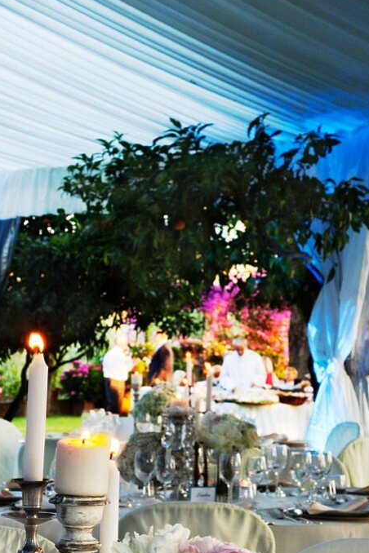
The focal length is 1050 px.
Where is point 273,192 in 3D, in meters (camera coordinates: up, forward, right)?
(0.52, 6.57, 0.56)

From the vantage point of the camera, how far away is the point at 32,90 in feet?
19.7

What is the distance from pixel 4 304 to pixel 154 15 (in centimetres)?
738

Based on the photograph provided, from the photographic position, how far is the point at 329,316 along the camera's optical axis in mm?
7641

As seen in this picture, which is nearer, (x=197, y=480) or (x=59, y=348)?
(x=197, y=480)

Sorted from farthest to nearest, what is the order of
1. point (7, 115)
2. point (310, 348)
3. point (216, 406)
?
point (216, 406)
point (310, 348)
point (7, 115)

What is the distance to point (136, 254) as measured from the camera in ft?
23.0

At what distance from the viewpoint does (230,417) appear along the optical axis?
14.5ft

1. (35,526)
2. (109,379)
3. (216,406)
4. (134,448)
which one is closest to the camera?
(35,526)

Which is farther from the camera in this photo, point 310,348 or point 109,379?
point 109,379

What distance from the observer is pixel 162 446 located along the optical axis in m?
4.01

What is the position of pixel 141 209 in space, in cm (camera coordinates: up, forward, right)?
(44, 688, -28)

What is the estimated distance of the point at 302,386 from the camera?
1052 cm

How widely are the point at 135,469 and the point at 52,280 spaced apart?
7901 mm

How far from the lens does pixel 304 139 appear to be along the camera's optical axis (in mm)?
6718

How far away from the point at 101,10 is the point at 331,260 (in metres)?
3.27

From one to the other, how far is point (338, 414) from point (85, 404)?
31.9 ft

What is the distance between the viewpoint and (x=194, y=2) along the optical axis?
452cm

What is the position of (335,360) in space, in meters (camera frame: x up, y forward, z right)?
(-0.61, 7.60, 1.09)

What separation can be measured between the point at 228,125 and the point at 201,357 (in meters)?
7.04

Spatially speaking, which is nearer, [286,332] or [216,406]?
[216,406]

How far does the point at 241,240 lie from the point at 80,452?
5.42 metres

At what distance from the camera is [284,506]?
4.20 metres
